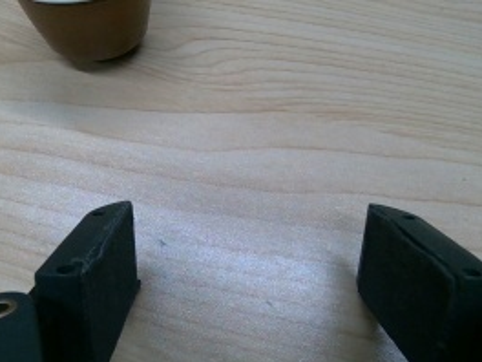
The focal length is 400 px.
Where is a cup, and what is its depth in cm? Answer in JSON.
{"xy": [90, 28], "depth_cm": 12.3}
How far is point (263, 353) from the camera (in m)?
0.097
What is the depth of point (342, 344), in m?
0.099
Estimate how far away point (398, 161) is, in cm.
12.7
